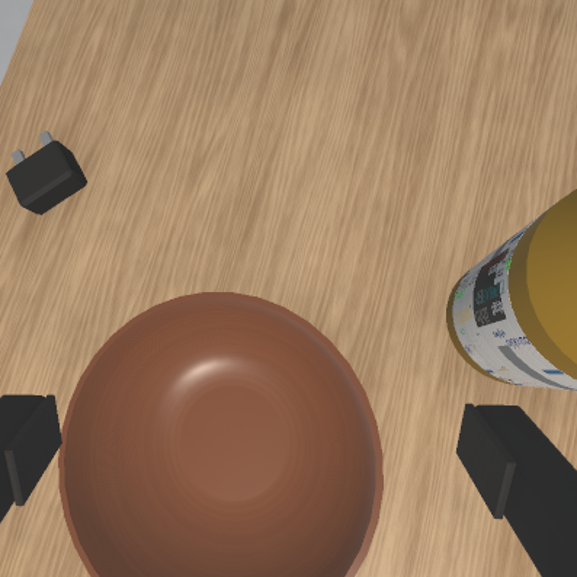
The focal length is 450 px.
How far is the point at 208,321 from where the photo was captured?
227 millimetres

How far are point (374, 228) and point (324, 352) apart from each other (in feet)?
0.268

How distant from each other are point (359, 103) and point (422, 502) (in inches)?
8.53

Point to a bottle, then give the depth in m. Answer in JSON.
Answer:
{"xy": [569, 295], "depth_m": 0.126}

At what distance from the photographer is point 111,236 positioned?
26.8 centimetres

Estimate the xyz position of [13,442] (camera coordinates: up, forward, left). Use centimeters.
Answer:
(-3.3, 9.3, 6.0)

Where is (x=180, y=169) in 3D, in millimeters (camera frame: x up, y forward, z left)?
(75, 271, 68)

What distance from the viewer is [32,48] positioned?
301 millimetres

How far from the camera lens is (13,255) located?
0.273 m

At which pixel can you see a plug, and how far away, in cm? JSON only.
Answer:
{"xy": [45, 176], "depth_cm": 25.7}

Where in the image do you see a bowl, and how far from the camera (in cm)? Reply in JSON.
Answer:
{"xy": [221, 455], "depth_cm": 23.5}

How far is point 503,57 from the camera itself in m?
0.260

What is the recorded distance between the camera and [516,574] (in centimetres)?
21.6

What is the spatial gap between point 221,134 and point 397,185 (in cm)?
11.0

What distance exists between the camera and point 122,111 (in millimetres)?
283

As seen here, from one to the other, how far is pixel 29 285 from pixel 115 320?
65 millimetres

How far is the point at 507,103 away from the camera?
0.836 ft
